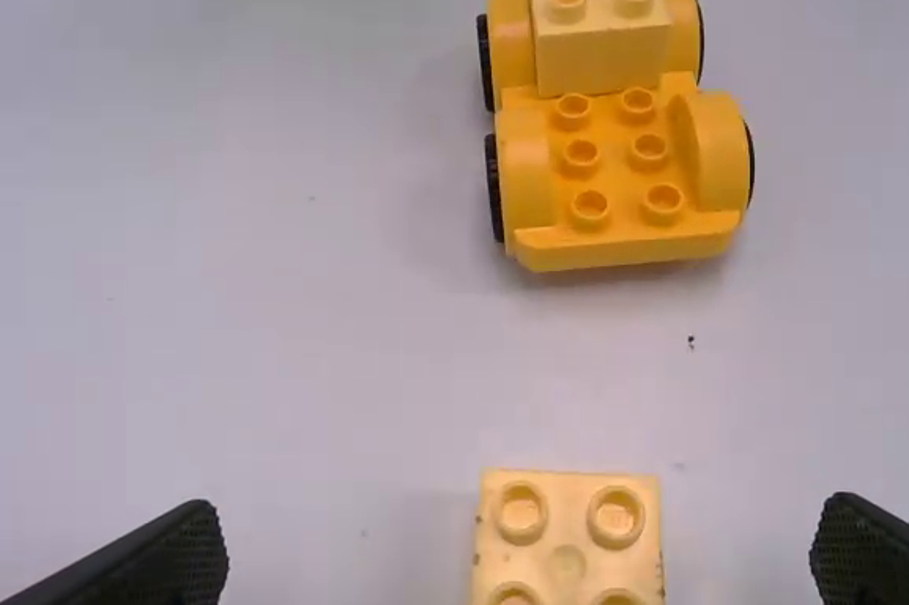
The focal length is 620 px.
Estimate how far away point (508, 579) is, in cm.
10.0
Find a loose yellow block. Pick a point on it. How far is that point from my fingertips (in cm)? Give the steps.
Where the fingertips would meet: at (520, 531), depth ≈ 9.5 cm
Loose yellow block: at (566, 594), depth ≈ 9.9 cm
Forward = object depth − fingertip depth = 9.9 − 9.5 = 0.4 cm
Right of the fingertips ≈ 0.7 cm
Down from the fingertips ≈ 1.2 cm
Distance = √(forward² + right² + down²) = √(0.4² + 0.7² + 1.2²) = 1.4 cm
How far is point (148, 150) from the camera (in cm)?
18.5
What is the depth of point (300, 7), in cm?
21.8
